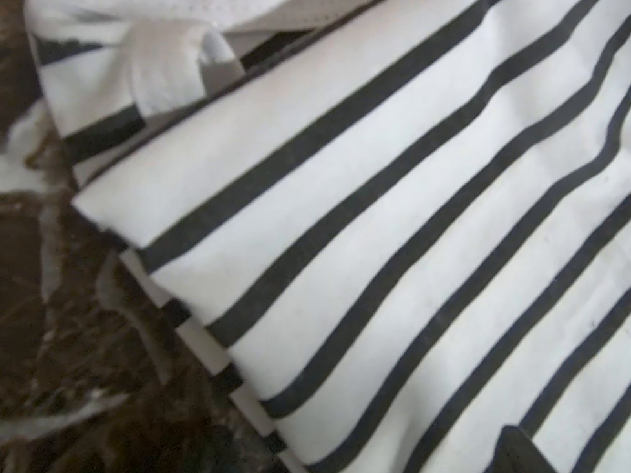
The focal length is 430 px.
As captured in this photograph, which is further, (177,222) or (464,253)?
(464,253)

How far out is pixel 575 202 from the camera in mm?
128

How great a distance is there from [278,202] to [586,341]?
0.341 ft

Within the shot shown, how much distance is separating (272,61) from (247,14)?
2.4cm

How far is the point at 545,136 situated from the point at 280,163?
8.6 centimetres

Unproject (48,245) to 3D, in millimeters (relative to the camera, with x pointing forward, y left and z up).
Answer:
(92, 52, -1)

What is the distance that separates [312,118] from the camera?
0.293ft

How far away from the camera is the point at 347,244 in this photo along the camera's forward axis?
9.7 cm

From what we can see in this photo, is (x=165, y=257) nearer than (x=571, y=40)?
Yes

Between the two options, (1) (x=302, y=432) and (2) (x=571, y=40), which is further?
(2) (x=571, y=40)

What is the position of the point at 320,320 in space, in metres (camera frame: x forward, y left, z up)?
(0.095, -0.002, -0.017)

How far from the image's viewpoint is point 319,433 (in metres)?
0.099

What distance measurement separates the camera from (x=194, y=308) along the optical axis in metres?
0.086

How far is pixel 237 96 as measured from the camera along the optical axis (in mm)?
85

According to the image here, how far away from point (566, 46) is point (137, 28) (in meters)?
0.118

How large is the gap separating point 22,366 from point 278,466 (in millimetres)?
58

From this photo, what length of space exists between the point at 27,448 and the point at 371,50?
0.331ft

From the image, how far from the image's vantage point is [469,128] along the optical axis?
0.110 metres

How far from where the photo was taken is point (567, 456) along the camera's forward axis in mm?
123

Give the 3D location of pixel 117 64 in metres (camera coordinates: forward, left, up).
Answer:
(0.087, 0.038, 0.032)

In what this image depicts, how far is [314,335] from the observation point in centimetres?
9.5
